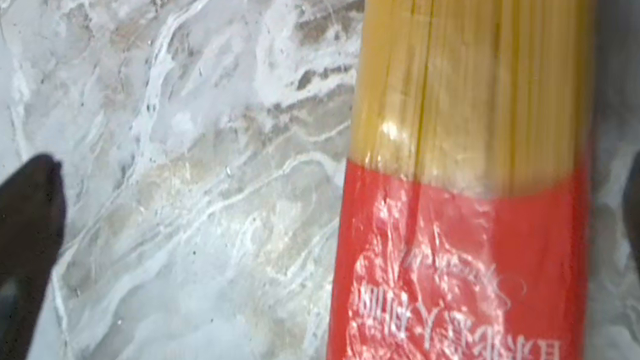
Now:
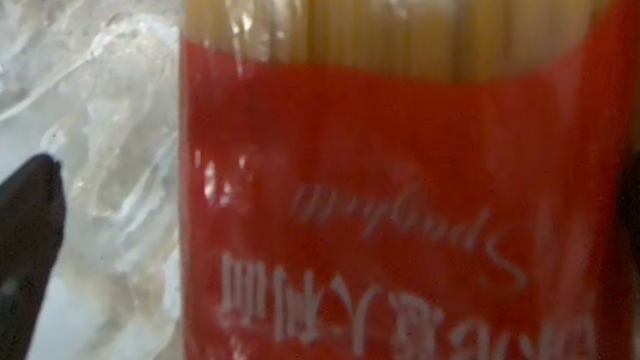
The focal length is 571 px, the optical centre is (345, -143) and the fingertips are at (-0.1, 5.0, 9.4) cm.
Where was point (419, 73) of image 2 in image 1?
[467, 193]
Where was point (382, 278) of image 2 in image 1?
[443, 301]
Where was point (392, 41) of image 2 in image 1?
[455, 176]
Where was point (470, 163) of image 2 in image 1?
[488, 242]
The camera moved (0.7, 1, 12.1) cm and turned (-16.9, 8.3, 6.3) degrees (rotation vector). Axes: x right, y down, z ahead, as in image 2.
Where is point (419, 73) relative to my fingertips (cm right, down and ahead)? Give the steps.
Match in image 1: (467, 193)
Lens distortion: small, but non-square pixels can throw off triangulation
Depth by eye ≈ 8.2 cm
Right of the camera ≈ 1.1 cm
Down from the camera ≈ 2.9 cm
Offset = (right, down, depth) − fingertips = (1.1, 2.9, 8.2) − (-0.1, 5.0, 9.4) = (1.2, -2.1, -1.2) cm
Would the fingertips close on that exact spot? no
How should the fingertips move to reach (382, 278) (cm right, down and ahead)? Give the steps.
Match in image 1: (443, 301)
Lens distortion: small, but non-square pixels can throw off triangulation
Depth by eye ≈ 8.2 cm
Right of the camera ≈ 0.5 cm
Down from the camera ≈ 5.7 cm
Offset = (right, down, depth) − fingertips = (0.5, 5.7, 8.2) − (-0.1, 5.0, 9.4) = (0.6, 0.7, -1.2) cm
Would the fingertips close on that exact spot? yes
